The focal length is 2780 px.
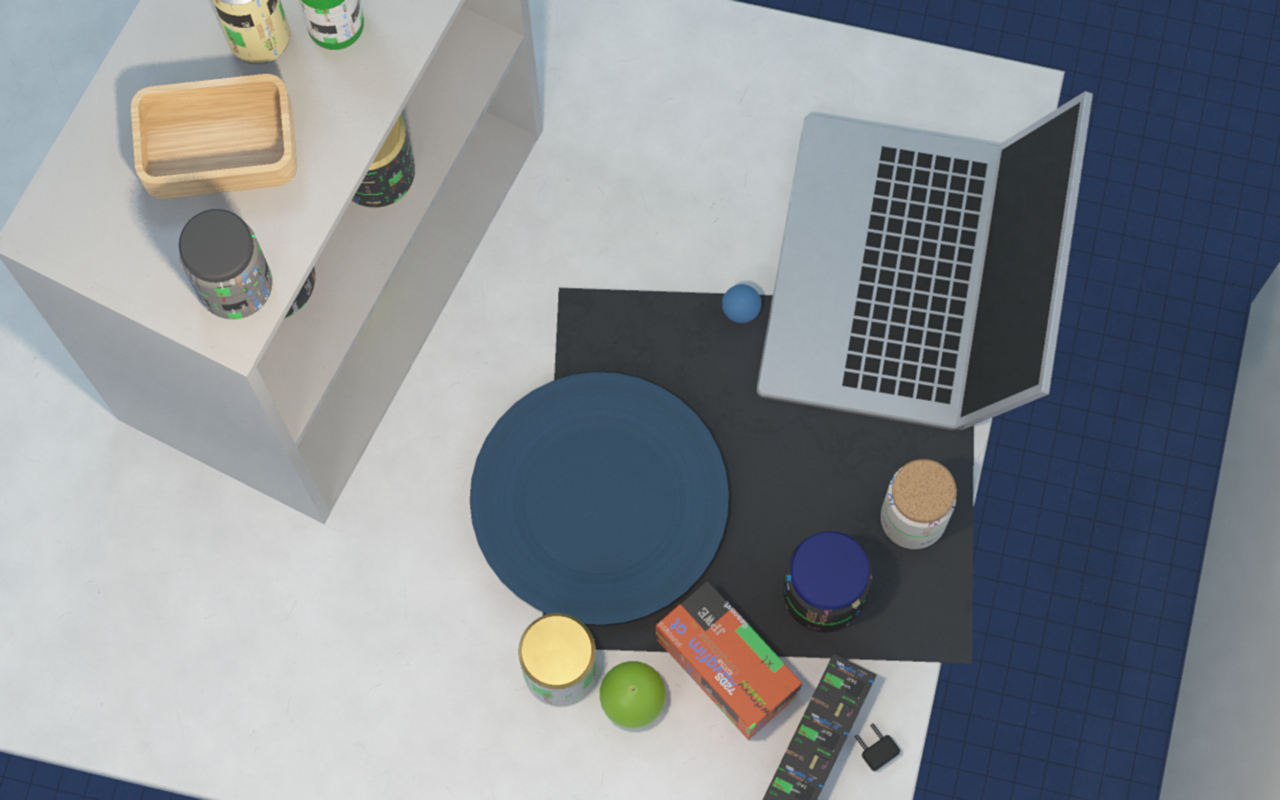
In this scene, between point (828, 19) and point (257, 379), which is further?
point (828, 19)

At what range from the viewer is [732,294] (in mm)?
2829

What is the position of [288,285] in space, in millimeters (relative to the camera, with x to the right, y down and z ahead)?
(-291, -95, 2302)

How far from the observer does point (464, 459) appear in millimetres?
2826

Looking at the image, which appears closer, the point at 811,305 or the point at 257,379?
the point at 257,379

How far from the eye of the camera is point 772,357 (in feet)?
9.307

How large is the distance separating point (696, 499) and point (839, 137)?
0.415 metres

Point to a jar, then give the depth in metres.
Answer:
(826, 581), 2.671 metres

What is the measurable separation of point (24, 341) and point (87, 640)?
32.2 cm

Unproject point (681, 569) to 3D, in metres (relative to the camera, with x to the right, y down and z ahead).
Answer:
(0.041, 0.169, 2.777)

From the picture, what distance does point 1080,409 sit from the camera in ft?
11.399

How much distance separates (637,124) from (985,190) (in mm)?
369

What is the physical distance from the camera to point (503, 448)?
2811 mm

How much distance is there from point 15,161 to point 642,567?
31.03 inches

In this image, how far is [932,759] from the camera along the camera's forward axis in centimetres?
336.0

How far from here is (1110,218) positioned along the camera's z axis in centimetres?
354.0

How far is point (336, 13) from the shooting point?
7.502 ft

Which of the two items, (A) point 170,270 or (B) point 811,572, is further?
(B) point 811,572
